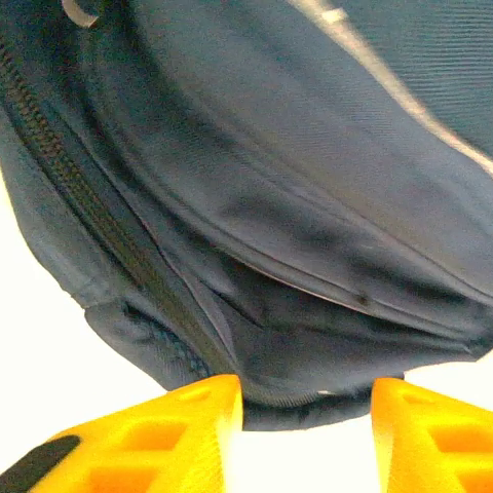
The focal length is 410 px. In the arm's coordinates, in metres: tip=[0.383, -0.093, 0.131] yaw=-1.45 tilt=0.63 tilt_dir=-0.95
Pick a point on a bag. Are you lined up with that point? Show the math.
Bag: pixel (254, 211)
Going straight down, the gripper lands at: (172, 286)
Offset right in the picture ≈ 0.015 m
Offset up in the picture ≈ 0.039 m
Picture right, in the arm's axes = (cos(yaw), sin(yaw)) = (cos(-1.45), sin(-1.45)) = (0.121, -0.993)
Picture up, in the arm's axes = (-sin(yaw), cos(yaw)) = (0.993, 0.121)
Move = offset right * picture right + offset up * picture up = 0.015 * (0.121, -0.993) + 0.039 * (0.993, 0.121) = (0.041, -0.010) m
Goal = tip + move = (0.383, -0.093) + (0.041, -0.010) = (0.424, -0.103) m
Length of the move = sqrt(0.041^2 + (-0.010)^2) = 0.042 m
Lined up (within 0.02 m)? 0.042 >= 0.02, so no
